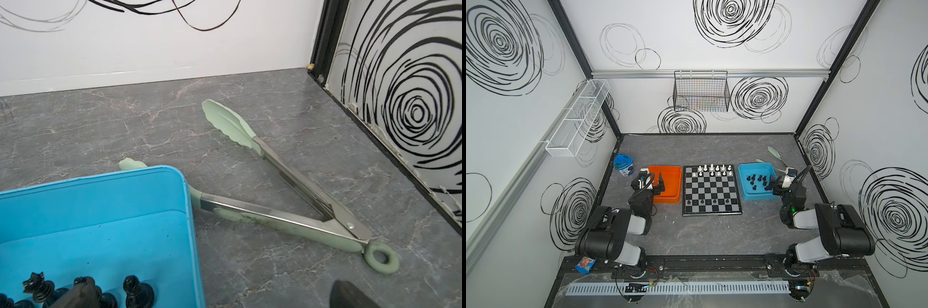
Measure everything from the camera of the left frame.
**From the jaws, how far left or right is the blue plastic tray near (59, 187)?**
left by 113 millimetres

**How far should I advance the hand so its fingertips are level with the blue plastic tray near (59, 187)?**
95 millimetres

